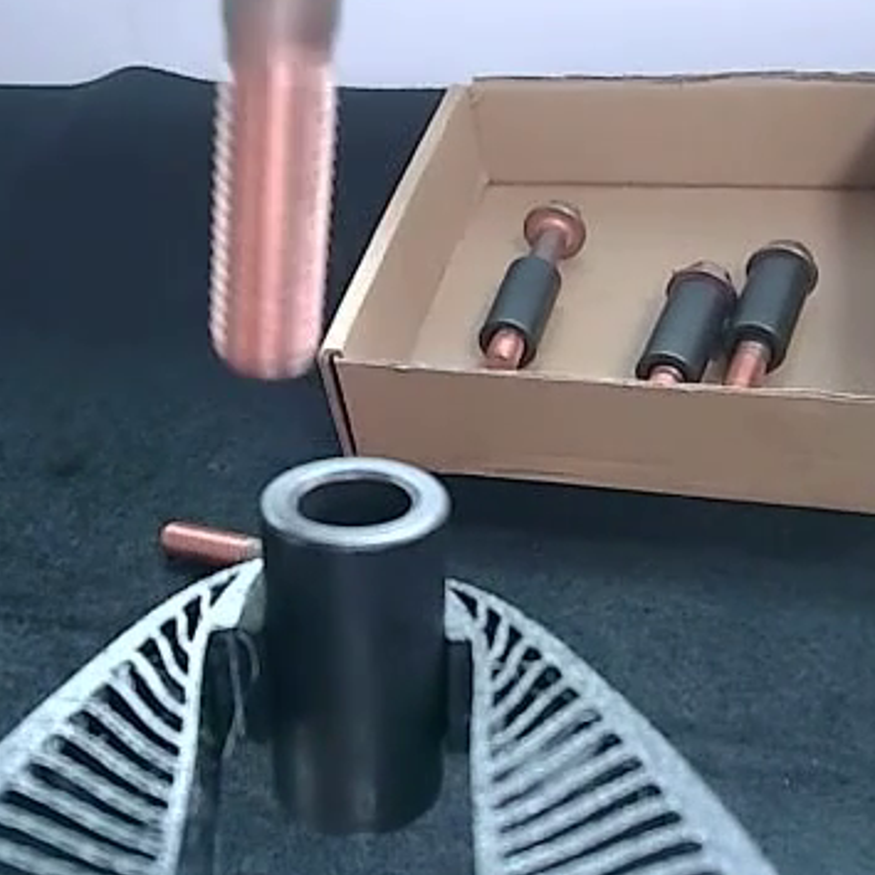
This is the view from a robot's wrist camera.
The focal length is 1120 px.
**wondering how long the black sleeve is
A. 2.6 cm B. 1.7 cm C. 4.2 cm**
C

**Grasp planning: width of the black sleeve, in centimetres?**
2.0 cm.

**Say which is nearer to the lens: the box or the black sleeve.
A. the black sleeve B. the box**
A

